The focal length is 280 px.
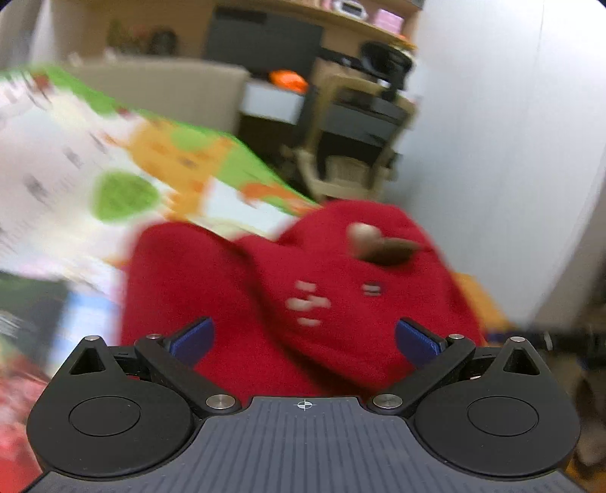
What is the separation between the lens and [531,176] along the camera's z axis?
26.59 inches

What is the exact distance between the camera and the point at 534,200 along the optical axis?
2.183 ft

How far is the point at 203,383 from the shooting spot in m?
0.07

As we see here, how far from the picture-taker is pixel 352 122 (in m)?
1.07

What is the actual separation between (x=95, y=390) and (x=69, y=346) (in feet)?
0.73

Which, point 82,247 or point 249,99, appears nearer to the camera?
point 82,247

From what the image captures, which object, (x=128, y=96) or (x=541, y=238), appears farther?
(x=128, y=96)

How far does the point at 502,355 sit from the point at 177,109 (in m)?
1.43

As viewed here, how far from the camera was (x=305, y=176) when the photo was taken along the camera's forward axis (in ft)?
3.57

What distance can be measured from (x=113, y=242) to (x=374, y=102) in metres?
1.03

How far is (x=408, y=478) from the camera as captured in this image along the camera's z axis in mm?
36

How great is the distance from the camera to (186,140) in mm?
646

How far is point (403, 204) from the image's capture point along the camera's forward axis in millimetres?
1448

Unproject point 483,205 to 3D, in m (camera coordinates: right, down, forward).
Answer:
(0.671, -0.167, 0.896)

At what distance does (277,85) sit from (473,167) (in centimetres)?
107.9

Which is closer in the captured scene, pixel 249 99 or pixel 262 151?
pixel 249 99

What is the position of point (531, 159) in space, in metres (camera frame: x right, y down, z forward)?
(0.747, -0.297, 0.668)
